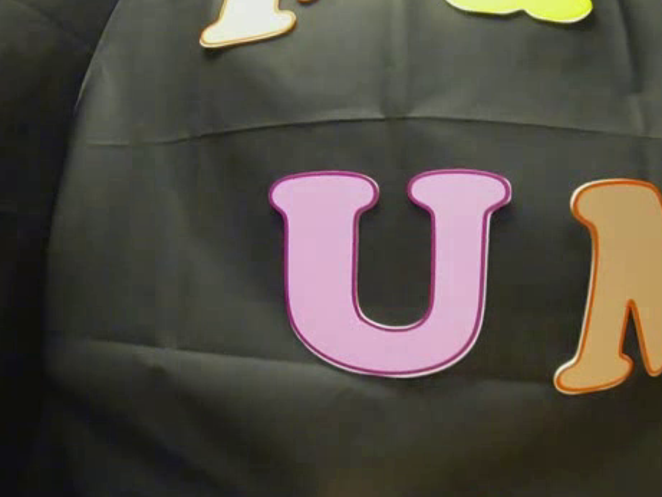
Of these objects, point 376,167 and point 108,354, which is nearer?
point 376,167

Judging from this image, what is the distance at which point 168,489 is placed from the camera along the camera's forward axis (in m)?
0.662

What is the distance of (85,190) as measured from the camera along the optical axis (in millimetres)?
687

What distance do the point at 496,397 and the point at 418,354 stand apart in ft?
0.400

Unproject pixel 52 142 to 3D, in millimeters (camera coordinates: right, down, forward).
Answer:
(-469, -216, 647)

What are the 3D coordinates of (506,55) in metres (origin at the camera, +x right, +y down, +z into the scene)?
(0.230, -0.307, 0.537)

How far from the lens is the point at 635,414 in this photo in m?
0.461

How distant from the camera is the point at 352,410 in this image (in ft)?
1.934

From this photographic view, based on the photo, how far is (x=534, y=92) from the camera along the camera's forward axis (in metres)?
0.520

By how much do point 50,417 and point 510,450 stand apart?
2.457 feet

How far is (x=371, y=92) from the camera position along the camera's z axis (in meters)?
0.588

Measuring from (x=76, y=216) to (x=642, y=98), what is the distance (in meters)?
0.877

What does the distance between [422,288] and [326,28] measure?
46.2 cm

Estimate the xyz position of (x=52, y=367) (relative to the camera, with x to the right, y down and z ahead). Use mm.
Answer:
(-488, 214, 656)

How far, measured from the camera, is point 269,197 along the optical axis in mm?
628

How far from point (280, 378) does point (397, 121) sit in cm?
43.0

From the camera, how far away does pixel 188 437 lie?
0.652 m

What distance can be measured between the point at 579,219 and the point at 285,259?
0.384 m

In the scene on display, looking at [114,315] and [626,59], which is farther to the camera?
[114,315]

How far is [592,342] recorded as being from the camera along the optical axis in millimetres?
480

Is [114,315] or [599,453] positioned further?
[114,315]
